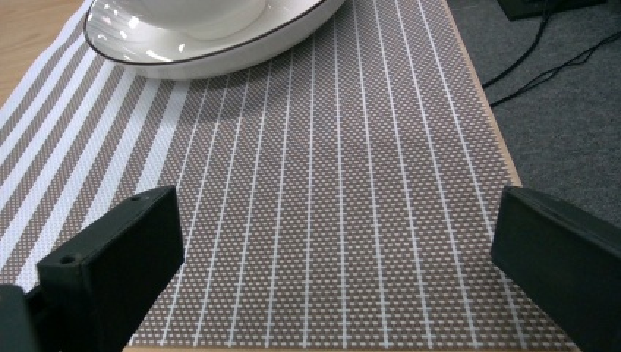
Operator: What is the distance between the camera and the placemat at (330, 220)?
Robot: The depth is 4.9 in.
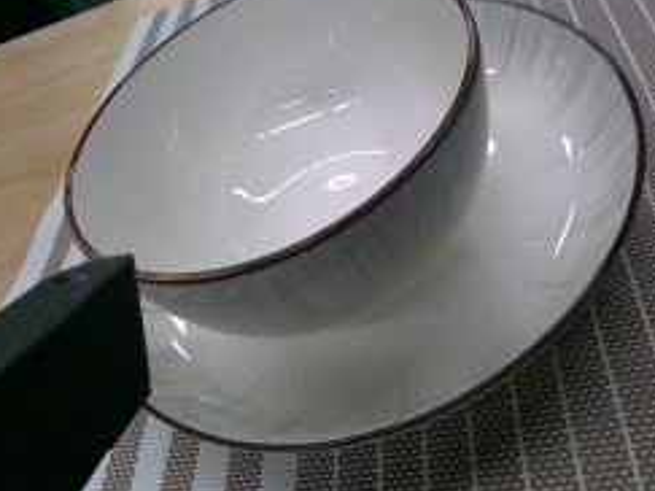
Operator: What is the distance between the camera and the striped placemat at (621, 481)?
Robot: The depth is 5.2 in.
